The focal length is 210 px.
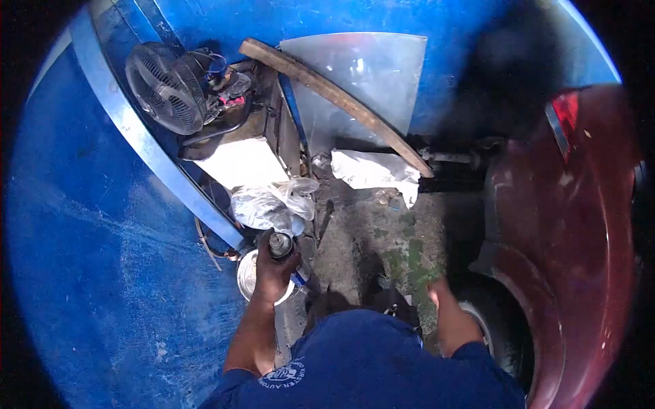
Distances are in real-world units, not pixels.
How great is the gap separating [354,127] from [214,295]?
1.377 metres

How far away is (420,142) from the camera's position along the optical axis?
4.447 ft

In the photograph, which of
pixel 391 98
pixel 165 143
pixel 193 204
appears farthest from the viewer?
pixel 391 98

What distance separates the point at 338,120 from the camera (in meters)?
1.377

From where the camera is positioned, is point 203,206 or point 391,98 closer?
point 203,206

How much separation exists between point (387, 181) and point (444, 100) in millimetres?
713

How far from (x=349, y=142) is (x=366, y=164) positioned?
280 millimetres

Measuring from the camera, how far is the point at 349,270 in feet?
4.401

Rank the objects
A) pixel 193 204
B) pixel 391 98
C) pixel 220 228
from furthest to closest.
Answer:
pixel 391 98, pixel 220 228, pixel 193 204

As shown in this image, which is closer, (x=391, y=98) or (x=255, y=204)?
(x=255, y=204)

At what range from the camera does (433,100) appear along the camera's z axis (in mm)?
1085

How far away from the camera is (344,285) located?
1305 mm

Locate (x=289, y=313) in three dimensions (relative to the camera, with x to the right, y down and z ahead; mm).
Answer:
(-250, 644, 1231)

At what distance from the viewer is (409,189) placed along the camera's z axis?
143.1 centimetres

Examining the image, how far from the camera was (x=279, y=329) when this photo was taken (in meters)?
1.222

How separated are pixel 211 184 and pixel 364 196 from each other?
101.6 cm

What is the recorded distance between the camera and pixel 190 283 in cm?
78.8

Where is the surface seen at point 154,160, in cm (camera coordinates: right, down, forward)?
(-64.9, -19.9, 56.4)

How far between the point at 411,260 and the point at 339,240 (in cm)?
51.5

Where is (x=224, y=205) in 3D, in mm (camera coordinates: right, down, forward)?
(-574, -48, 1054)

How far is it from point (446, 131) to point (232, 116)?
1389 mm

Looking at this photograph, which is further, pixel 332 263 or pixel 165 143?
pixel 332 263

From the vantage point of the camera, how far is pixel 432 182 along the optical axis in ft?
4.875
